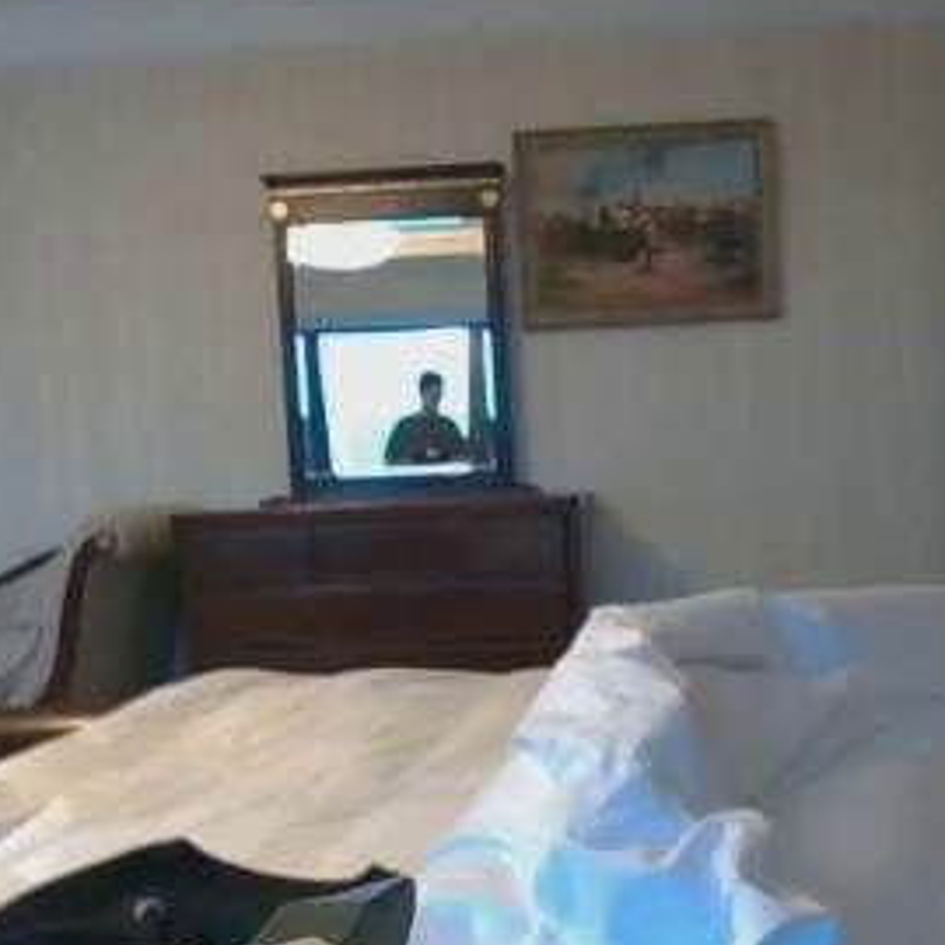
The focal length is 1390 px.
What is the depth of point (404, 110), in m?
4.214
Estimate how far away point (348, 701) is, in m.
2.061
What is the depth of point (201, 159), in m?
4.237
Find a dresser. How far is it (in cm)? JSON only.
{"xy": [460, 579], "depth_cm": 386.2}
